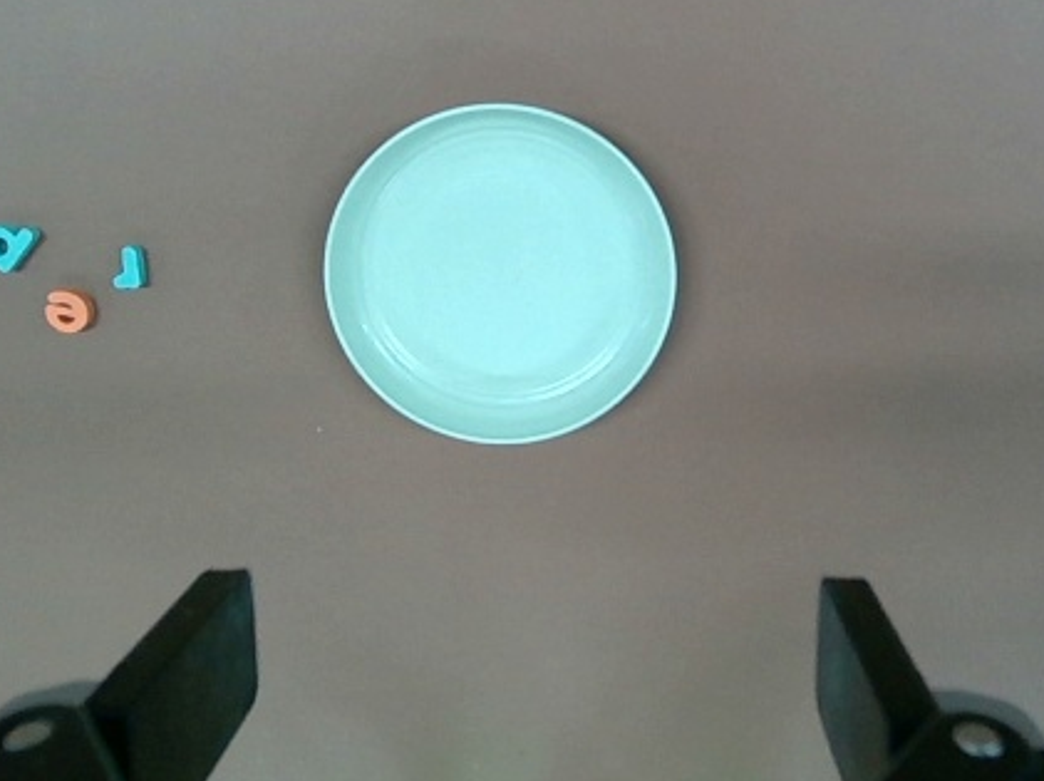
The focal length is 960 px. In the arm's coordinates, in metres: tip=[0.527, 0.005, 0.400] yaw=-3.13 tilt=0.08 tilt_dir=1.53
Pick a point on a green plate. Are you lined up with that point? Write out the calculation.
Green plate: pixel (502, 273)
Spot straight below the gripper: (586, 214)
Gap right in the picture ≈ -0.049 m
Gap up in the picture ≈ -0.035 m
Picture right, in the arm's axes = (cos(yaw), sin(yaw)) = (cos(-3.13), sin(-3.13)) = (-1.000, -0.012)
Picture up, in the arm's axes = (-sin(yaw), cos(yaw)) = (0.012, -1.000)
Move = gap right · picture right + gap up · picture up = -0.049 · (-1.000, -0.012) + (-0.035) · (0.012, -1.000) = (0.049, 0.036) m
New position = tip + move = (0.527, 0.005) + (0.049, 0.036) = (0.576, 0.041) m
Distance to move = √(0.049² + 0.036²) = 0.061 m
Lined up (within 0.02 m)? 0.061 ≥ 0.02, so no
